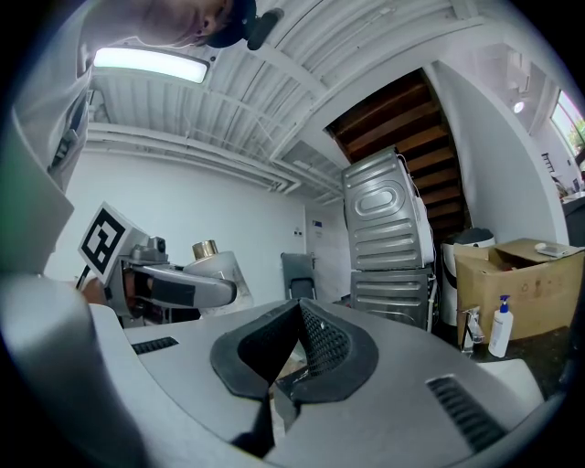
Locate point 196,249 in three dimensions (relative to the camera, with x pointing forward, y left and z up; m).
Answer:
(0.142, 0.120, -0.021)

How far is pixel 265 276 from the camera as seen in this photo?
1935mm

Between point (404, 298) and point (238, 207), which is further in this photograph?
point (238, 207)

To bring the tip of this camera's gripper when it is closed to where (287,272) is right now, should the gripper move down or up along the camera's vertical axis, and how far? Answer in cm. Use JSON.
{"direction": "down", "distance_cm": 54.7}

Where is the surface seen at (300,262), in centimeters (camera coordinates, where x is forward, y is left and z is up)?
(221.1, -4.6, -49.9)

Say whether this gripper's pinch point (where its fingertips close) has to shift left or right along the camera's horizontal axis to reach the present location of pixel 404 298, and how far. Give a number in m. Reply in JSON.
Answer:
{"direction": "right", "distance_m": 0.617}

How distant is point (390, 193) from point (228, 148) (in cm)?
217.0

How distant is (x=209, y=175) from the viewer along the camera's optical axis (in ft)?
5.63

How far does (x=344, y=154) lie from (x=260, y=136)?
3.722 feet

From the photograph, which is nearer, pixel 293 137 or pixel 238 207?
pixel 293 137

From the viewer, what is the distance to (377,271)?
781mm

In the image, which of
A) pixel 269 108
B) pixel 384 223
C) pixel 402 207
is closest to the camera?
pixel 402 207

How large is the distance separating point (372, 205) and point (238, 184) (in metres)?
1.90

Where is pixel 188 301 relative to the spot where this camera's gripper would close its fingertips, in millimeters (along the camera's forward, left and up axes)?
(-7, 93, -10)

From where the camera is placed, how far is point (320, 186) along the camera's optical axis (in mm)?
2767

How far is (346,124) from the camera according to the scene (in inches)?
50.93

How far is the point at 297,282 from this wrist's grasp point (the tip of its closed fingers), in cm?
206.3

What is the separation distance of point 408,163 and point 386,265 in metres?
1.45

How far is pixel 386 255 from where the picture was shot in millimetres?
754

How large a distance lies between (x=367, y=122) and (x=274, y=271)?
2.31 metres

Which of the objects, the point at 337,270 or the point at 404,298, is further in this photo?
the point at 337,270

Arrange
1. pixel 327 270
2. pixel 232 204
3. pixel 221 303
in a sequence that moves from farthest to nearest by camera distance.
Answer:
pixel 327 270, pixel 232 204, pixel 221 303

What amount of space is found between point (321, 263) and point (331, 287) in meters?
0.59

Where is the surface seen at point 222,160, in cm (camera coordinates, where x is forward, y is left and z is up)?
(155.5, 97.9, 94.0)

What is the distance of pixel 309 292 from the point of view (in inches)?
83.82

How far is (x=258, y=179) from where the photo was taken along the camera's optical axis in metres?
2.11

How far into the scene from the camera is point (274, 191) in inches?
94.39
